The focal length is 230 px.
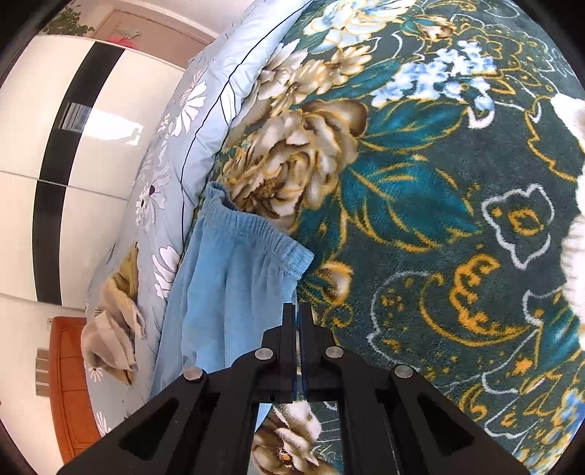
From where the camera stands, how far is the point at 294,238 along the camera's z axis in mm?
195

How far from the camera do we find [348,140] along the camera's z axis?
0.169 metres

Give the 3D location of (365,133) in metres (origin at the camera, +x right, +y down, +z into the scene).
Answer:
(0.061, -0.096, 0.158)

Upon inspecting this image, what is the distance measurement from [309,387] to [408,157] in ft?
0.496

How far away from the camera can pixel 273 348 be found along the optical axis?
0.084 meters

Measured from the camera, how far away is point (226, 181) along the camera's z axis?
29.6 cm

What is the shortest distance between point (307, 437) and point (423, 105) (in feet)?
0.978

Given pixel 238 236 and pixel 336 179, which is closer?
pixel 336 179

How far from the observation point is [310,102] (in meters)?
0.208

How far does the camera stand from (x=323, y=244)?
6.82 inches

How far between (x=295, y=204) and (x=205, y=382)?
0.538 ft

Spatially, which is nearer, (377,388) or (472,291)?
(377,388)

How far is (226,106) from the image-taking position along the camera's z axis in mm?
289

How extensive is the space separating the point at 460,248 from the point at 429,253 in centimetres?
2.0

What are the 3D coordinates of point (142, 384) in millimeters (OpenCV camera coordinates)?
(-464, 417, 488)

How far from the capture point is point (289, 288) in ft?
0.594

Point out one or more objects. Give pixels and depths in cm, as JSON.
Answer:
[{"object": "dark floral blanket", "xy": [421, 183], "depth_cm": 12.6}]

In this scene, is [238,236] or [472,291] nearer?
[472,291]
